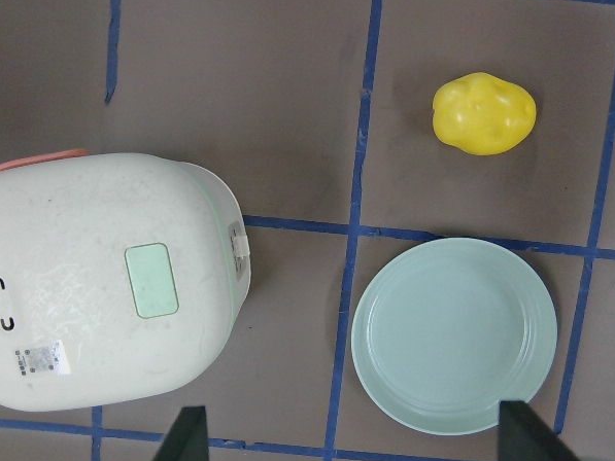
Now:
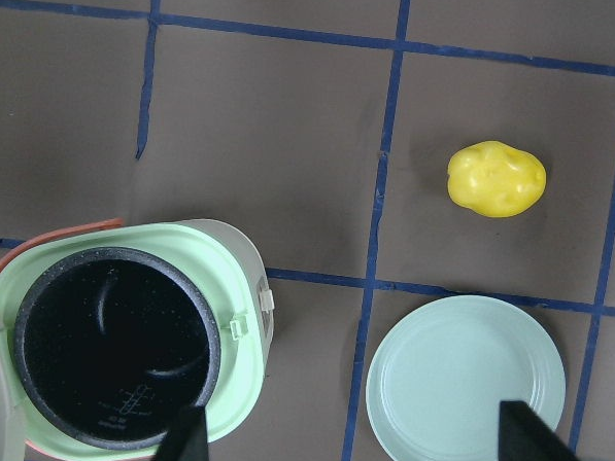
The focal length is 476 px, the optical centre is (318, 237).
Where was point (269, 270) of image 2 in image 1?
[247, 217]
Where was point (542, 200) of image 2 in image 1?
[532, 136]
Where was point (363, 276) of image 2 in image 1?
[346, 222]
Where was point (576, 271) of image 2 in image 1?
[568, 212]
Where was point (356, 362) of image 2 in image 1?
[342, 312]
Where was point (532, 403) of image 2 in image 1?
[522, 352]
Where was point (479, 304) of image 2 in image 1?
[468, 247]
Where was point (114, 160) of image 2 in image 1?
[82, 104]
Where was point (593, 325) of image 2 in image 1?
[586, 268]
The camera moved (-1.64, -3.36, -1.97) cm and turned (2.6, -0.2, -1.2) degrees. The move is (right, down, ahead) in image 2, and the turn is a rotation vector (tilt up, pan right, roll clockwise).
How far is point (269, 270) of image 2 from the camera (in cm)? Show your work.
Same point in image 1: (247, 217)
Lens distortion: small
With the camera's turn undone = (247, 217) rotated by (-2.6, 0.2, 1.2) degrees = (249, 237)
Parallax in y = 237 - 270 = -33 px
Pixels from centre = 237 - 237 = 0 px
Depth = (focal length * move down - pixels from centre * move ahead) / parallax = (476 * (-3.36) - 0 * (-1.97)) / (-33) = (-1599.36 - 0) / (-33) = -1599.36 / (-33) = 48.5 cm
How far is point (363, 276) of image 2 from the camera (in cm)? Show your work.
Same point in image 1: (346, 222)
Lens distortion: small
With the camera's turn undone = (346, 222) rotated by (-2.6, 0.2, 1.2) degrees = (348, 244)
Parallax in y = 244 - 276 = -32 px
Pixels from centre = 244 - 237 = 7 px
Depth = (focal length * move down - pixels from centre * move ahead) / parallax = (476 * (-3.36) - 7 * (-1.97)) / (-32) = (-1599.36 - (-13.79)) / (-32) = -1585.57 / (-32) = 49.5 cm
